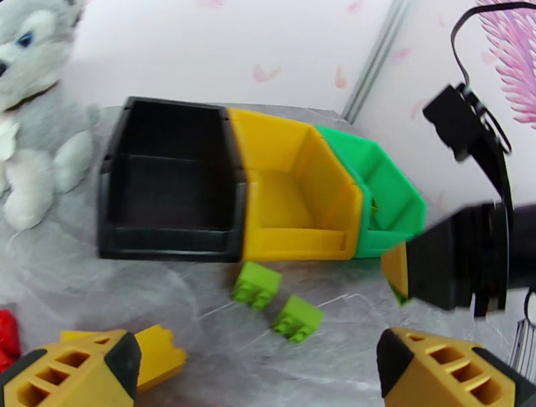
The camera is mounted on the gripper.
- Suppose the planner mirrors the frame horizontally. Which side, right or left, holds the green bin near column 395, row 200?
- left
- A puck slides from the plush near column 39, row 134 horizontally toward the left border of the image. Will it go over the image's central vertical line?
- no
- If someone crossed the plush near column 39, row 134 over to the gripper's opposite side, would it move left or right as seen by the camera?
- right
